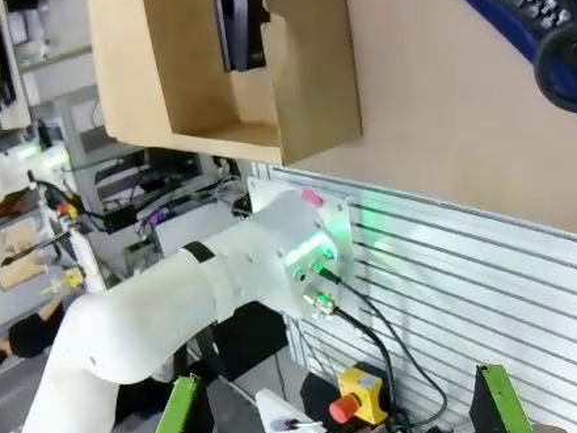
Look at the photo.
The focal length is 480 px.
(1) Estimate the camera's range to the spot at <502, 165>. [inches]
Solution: I'd estimate 12.4 in.
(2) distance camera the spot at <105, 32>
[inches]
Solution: The spot at <105, 32> sits about 18.5 in away.
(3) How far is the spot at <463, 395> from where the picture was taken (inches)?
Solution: 23.9 in or so.
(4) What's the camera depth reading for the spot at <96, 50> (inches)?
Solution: 19.7 in from the camera.
